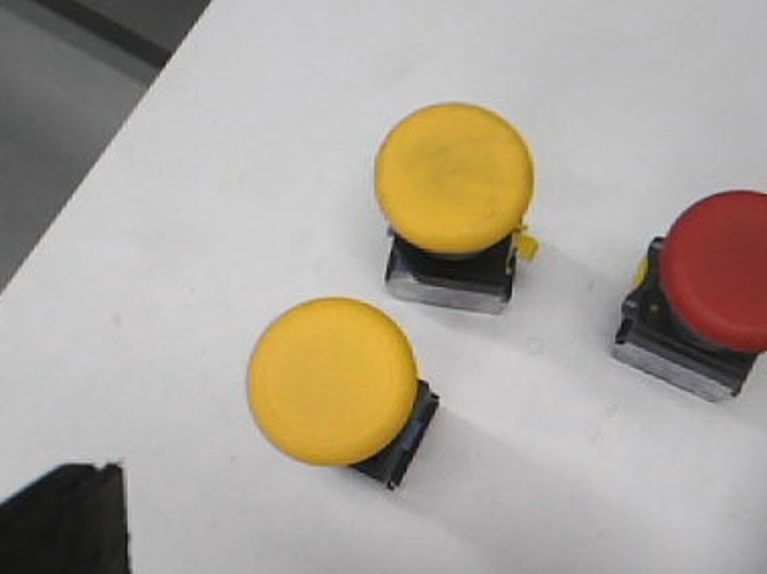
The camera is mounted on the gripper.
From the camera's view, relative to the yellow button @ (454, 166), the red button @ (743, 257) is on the right.
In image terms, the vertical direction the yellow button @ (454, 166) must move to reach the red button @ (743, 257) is down.
